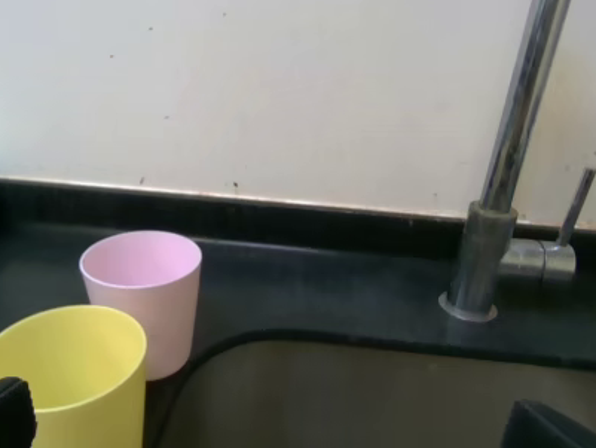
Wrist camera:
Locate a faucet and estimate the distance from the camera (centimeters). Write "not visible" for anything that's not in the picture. (517, 151), 36.6 centimetres
